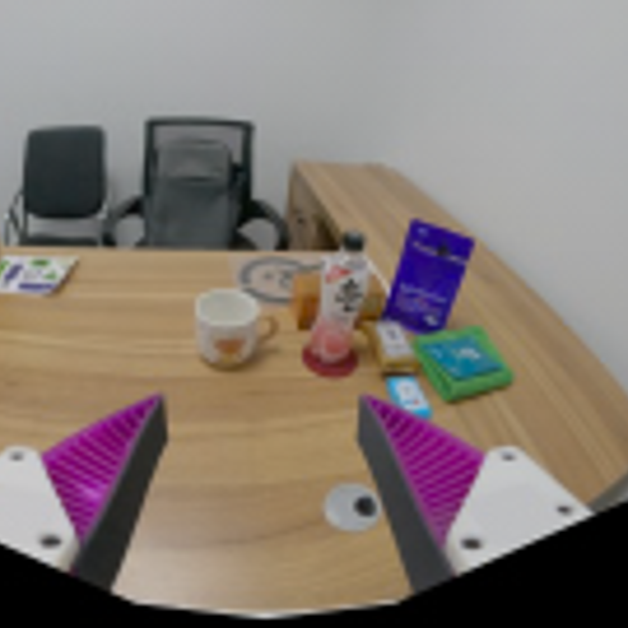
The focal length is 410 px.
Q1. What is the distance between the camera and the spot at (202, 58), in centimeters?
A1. Somewhere near 146.4 cm.

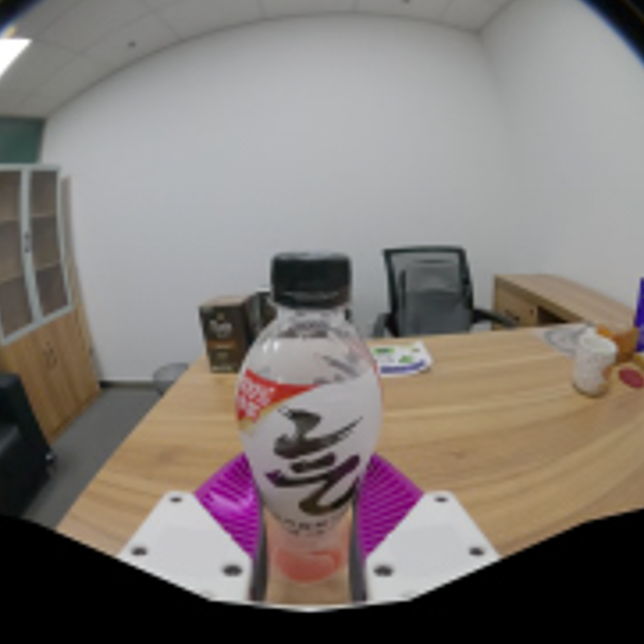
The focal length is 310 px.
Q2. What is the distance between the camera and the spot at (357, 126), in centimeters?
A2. Somewhere near 151.5 cm.

